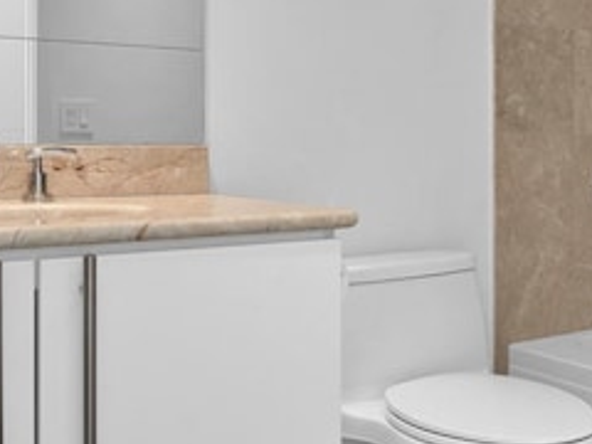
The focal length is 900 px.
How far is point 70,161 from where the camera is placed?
188 centimetres

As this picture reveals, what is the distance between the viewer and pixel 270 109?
6.86ft

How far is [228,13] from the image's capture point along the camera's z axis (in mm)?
2020

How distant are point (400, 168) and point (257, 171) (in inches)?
15.9

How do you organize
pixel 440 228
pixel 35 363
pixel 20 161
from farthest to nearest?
pixel 440 228 > pixel 20 161 > pixel 35 363

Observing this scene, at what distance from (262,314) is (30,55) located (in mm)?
793

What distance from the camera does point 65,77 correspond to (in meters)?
1.89

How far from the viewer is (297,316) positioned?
1453 millimetres

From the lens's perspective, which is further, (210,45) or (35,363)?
(210,45)

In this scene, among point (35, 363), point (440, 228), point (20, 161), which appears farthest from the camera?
point (440, 228)

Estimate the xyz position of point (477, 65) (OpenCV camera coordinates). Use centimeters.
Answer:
(48, -42, 235)

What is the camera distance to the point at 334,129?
218 cm

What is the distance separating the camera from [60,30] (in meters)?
1.88

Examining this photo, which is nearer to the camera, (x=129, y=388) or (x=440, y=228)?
(x=129, y=388)

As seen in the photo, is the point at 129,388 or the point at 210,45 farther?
the point at 210,45

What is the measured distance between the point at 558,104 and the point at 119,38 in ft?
4.06

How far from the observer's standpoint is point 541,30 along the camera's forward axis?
2.43 meters

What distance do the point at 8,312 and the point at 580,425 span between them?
1041 millimetres

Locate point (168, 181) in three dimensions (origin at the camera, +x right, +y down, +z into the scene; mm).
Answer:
(-261, -90, 1965)

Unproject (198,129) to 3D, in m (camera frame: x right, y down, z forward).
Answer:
(-0.21, -0.20, 2.00)

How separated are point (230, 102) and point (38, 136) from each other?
41 cm

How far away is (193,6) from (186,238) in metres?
0.80

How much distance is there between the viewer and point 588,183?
255 centimetres
